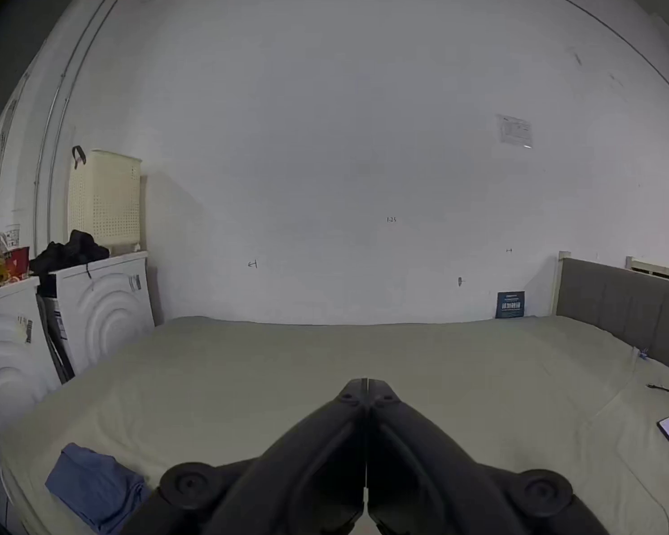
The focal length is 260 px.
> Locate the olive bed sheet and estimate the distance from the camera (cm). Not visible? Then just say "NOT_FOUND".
column 265, row 378, 67 cm
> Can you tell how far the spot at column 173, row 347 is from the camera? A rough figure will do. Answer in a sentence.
It's about 83 cm away.
